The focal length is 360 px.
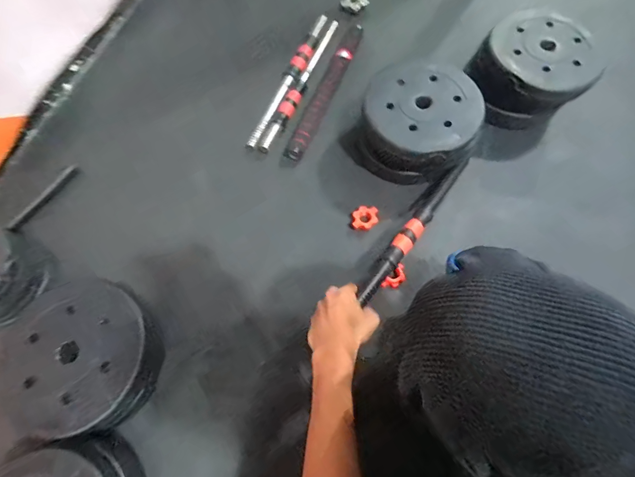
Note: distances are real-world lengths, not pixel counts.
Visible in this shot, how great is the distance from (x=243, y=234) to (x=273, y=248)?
0.264ft

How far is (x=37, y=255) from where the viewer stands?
2.040ft

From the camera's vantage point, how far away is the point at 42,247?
24.95 inches

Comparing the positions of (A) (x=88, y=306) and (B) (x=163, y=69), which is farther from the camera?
(B) (x=163, y=69)

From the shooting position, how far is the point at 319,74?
0.823 m

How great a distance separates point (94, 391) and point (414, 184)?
0.654 meters

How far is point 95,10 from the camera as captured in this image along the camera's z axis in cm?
84.8

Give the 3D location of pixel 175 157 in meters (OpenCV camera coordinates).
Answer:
(-0.322, -0.185, 0.794)

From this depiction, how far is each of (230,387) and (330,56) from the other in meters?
0.749

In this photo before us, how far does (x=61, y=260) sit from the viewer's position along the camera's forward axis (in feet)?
2.122

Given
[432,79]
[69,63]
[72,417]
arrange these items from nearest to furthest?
[72,417], [432,79], [69,63]

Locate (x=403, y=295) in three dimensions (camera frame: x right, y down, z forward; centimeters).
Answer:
(15.3, 10.2, 66.0)

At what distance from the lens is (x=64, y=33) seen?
0.797 metres

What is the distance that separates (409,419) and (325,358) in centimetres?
11.5

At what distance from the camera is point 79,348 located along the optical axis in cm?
52.3

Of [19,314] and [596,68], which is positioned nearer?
[19,314]

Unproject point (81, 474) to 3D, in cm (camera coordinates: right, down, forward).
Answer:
(-30.5, 30.4, 46.7)

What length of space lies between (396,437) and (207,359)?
393mm

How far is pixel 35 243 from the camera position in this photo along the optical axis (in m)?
0.629

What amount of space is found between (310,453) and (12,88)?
92.1cm

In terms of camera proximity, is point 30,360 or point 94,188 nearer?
point 30,360

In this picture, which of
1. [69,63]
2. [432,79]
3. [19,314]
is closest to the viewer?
[19,314]

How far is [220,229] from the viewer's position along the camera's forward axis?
2.701 ft
